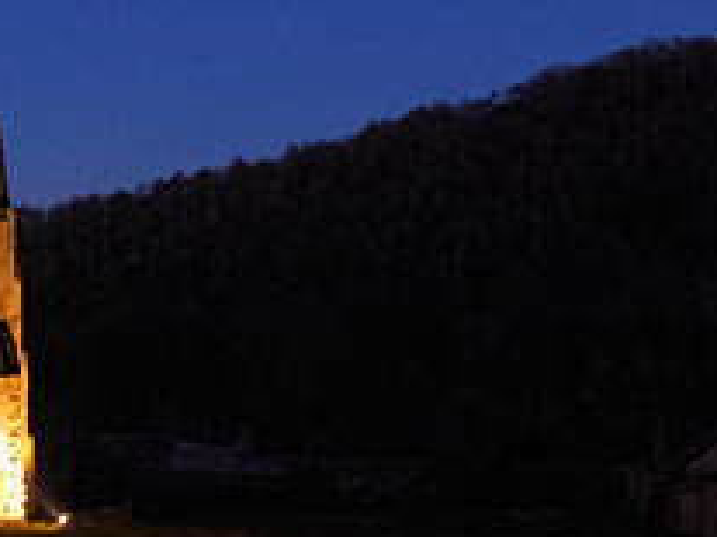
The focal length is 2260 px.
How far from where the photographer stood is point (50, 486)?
2582 inches

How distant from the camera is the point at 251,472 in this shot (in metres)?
75.1

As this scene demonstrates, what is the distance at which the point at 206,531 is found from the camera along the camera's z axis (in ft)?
174

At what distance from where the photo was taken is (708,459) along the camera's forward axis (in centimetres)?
5468

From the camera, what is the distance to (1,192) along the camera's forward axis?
193 feet

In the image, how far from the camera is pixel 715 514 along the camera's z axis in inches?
2111

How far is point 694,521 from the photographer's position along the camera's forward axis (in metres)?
55.6

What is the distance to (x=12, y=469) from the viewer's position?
175 ft

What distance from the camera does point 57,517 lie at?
178ft
